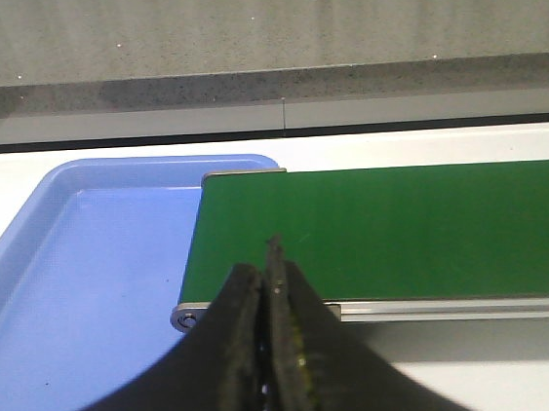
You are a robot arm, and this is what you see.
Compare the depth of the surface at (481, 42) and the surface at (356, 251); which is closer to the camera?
the surface at (356, 251)
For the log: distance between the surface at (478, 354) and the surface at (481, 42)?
around 15.3 inches
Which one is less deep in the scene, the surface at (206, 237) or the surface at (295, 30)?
the surface at (206, 237)
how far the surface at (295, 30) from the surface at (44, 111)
around 13.8 inches
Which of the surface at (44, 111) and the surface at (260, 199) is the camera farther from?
the surface at (44, 111)
